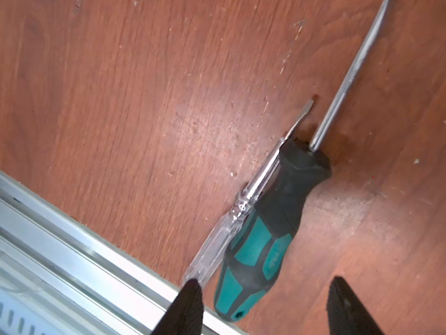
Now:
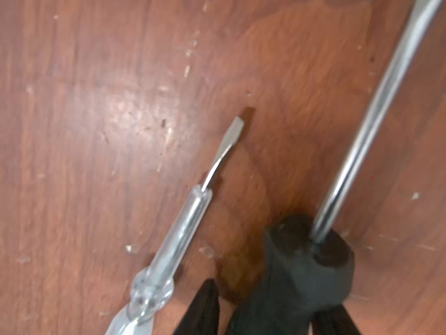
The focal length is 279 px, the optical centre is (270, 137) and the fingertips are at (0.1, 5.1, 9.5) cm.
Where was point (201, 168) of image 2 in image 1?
[282, 127]
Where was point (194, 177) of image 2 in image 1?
[278, 133]
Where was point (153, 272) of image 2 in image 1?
[244, 192]
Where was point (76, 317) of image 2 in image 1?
[191, 218]
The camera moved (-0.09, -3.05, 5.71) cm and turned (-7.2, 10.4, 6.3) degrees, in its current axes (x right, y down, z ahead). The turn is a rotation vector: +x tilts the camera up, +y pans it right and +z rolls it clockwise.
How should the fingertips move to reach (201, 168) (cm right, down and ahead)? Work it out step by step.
In image 1: (282, 127)
Lens distortion: small
Without the rotation = (282, 127) rotated by (7.2, -10.4, -6.3) degrees = (228, 93)
Disparity in y = 93 - 168 = -75 px
Pixels from centre = 93 - 137 = -44 px
Depth = (focal length × move down - pixels from centre × move ahead) / disparity = (279 × (-3.05) - (-44) × 5.71) / (-75) = (-850.95 - (-251.24)) / (-75) = -599.71 / (-75) = 8.0 cm
Right of the camera = (x - centre x) × depth / focal length = (201 - 270) × 8.0 / 279 = -2.0 cm
Down from the camera = (y - centre y) × depth / focal length = (168 - 137) × 8.0 / 279 = 0.9 cm
Offset = (right, down, depth) - fingertips = (-2.0, 0.9, 8.0) - (0.1, 5.1, 9.5) = (-2.1, -4.2, -1.5) cm
Would closing now pinch that exact spot? no
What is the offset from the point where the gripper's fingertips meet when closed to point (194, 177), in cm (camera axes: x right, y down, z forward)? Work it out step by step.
In image 1: (278, 133)
Lens distortion: small
Without the rotation = (278, 133) rotated by (7.2, -10.4, -6.3) degrees = (224, 99)
Disparity in y = 99 - 177 = -78 px
Pixels from centre = 99 - 137 = -38 px
Depth = (focal length × move down - pixels from centre × move ahead) / disparity = (279 × (-3.05) - (-38) × 5.71) / (-78) = (-850.95 - (-216.98)) / (-78) = -633.97 / (-78) = 8.1 cm
Right of the camera = (x - centre x) × depth / focal length = (194 - 270) × 8.1 / 279 = -2.2 cm
Down from the camera = (y - centre y) × depth / focal length = (177 - 137) × 8.1 / 279 = 1.2 cm
Offset = (right, down, depth) - fingertips = (-2.2, 1.2, 8.1) - (0.1, 5.1, 9.5) = (-2.3, -3.9, -1.4) cm
Would closing now pinch that exact spot? no
